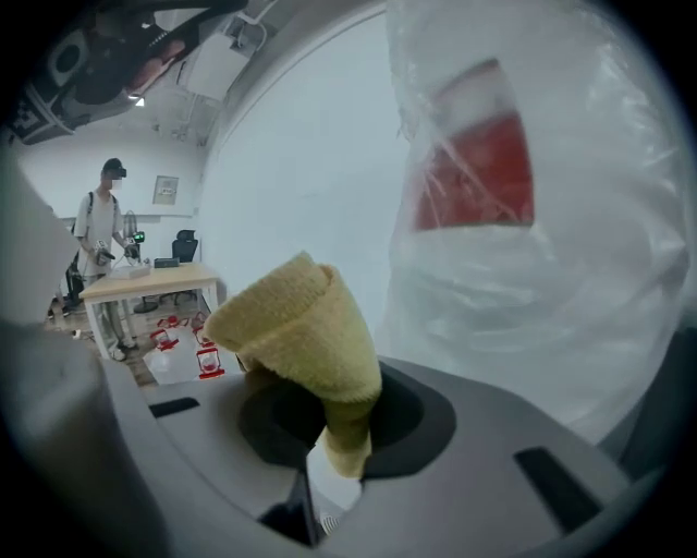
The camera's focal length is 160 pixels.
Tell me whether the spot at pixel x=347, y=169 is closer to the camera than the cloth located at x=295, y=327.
no
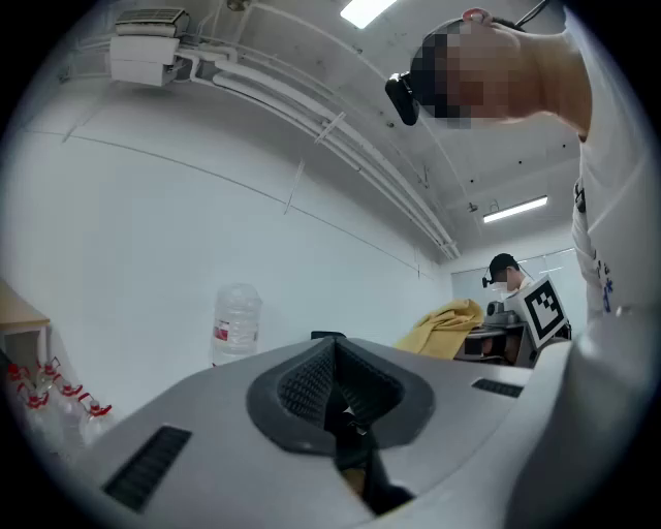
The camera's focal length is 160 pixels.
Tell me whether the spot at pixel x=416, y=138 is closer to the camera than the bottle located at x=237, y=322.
no
